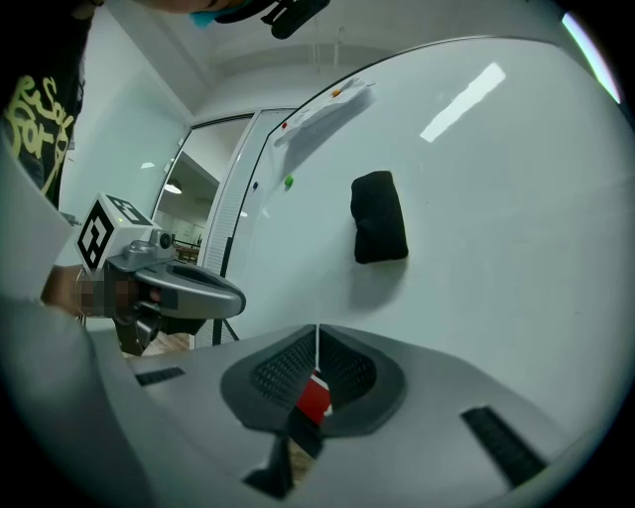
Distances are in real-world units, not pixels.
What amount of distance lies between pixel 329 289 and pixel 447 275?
147 mm

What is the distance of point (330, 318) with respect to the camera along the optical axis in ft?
0.634

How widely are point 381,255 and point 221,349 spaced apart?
5.79 inches

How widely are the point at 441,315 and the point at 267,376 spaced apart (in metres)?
0.151

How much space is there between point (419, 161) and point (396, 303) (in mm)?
188

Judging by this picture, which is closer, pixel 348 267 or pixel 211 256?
pixel 348 267

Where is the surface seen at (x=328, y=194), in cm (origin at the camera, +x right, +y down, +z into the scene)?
(2.5, -10.2, 27.2)

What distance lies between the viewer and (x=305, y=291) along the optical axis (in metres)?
0.244

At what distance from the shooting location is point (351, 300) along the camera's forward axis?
0.182 metres

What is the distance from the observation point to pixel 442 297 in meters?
0.114

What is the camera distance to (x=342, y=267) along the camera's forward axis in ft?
0.678

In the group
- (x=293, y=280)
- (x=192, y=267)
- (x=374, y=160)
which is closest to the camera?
(x=192, y=267)

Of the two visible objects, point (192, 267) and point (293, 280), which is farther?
point (293, 280)

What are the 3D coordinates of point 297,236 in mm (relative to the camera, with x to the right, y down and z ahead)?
(-38, -25, 305)

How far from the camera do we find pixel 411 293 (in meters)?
0.136

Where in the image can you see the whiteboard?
[496, 248]

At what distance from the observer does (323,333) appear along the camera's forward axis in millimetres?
91

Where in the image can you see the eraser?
(377, 216)

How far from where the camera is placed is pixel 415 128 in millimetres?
176
